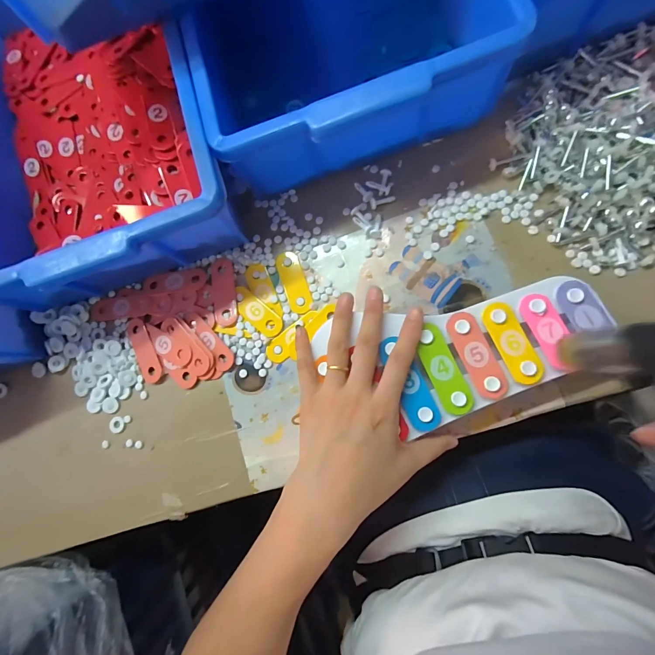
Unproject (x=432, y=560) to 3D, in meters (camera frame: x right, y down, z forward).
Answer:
(0.087, 0.194, 0.278)

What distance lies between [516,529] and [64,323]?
455mm

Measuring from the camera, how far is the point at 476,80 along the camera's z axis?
258 mm

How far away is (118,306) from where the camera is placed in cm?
35.0

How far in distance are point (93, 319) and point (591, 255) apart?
18.85 inches

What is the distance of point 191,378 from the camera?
32.4cm

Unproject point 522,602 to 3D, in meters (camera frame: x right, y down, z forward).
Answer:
(0.122, 0.173, 0.211)

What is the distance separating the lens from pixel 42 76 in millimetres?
366

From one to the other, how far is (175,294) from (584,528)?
1.350ft

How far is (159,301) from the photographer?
340 mm

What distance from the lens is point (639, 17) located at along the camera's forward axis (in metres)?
0.29

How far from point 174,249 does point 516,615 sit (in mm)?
367

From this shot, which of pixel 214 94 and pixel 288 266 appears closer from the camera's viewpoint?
pixel 214 94

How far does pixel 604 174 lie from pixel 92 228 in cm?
47.7

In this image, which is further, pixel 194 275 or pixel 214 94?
pixel 194 275

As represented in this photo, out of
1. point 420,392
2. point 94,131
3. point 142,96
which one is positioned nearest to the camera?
point 420,392

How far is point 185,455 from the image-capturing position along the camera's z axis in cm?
31.9

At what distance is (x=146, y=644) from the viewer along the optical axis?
1.251 ft

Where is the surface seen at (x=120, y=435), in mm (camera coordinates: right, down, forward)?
(-203, 105, 328)

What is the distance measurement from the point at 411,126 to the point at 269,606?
379mm

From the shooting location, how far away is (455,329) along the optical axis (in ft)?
0.85

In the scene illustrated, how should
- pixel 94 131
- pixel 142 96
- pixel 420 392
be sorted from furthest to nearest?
1. pixel 94 131
2. pixel 142 96
3. pixel 420 392

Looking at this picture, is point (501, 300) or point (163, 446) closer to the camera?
point (501, 300)
